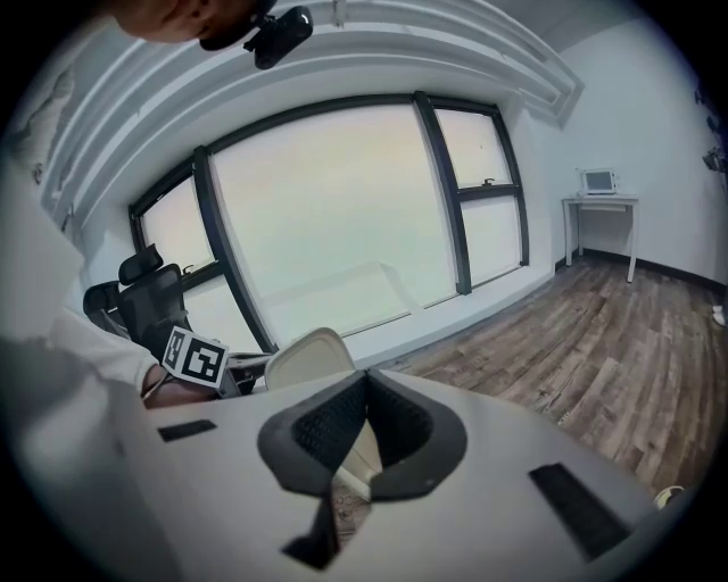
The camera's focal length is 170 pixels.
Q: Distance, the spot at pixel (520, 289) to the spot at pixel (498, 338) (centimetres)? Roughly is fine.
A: Approx. 61 centimetres
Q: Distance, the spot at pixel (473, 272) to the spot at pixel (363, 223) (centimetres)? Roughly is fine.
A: Approx. 109 centimetres
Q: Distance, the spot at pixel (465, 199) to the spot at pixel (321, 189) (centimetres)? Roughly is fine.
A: Approx. 113 centimetres
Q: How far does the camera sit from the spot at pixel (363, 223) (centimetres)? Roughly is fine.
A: Approx. 117 centimetres
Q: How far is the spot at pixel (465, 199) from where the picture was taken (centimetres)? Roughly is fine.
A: Approx. 120 centimetres
